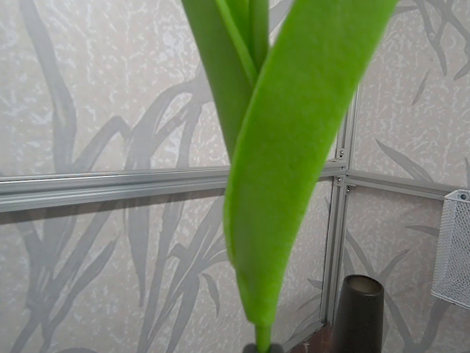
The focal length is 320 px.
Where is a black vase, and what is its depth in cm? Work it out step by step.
Position in the image: (355, 345)
Edge pixels: (330, 342), (381, 347)
Apparent size = sqrt((381 - 330)^2 + (347 - 342)^2) = 51 px
True size ≈ 8.7 cm
Distance = focal length * true size / apparent size = 320 * 8.7 / 51 = 54.6 cm
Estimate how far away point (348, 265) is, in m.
0.835
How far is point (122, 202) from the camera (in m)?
0.439
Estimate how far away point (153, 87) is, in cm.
44.5
